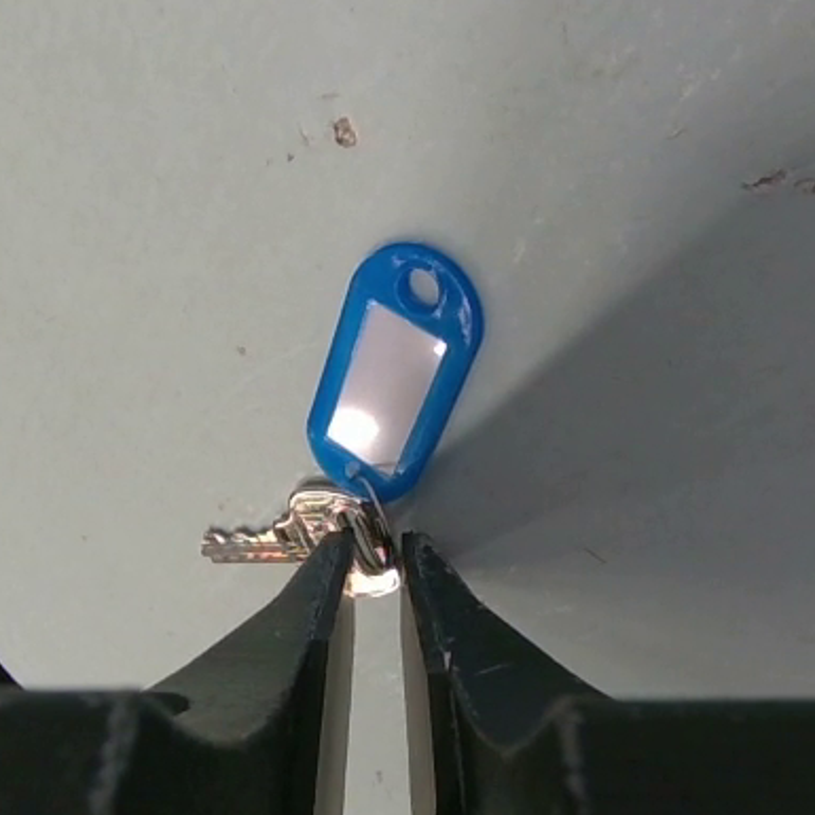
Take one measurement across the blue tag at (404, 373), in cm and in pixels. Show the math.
True size: about 2.3 cm
Edges: (330, 349), (457, 391)
Apparent size = sqrt((457 - 330)^2 + (391 - 349)^2) = 134 px
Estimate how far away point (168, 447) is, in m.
0.18
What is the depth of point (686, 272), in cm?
10.5
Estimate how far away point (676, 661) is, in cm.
13.6
